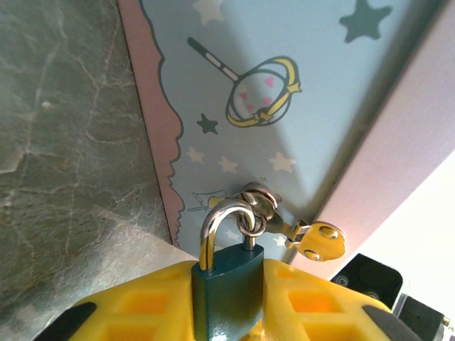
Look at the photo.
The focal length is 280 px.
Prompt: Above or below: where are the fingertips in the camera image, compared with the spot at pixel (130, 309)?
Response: Above.

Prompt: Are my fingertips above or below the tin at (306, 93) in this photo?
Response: Below.

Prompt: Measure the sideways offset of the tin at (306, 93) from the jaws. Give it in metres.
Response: 0.016 m right.

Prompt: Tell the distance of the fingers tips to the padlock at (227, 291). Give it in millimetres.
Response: 13 mm.

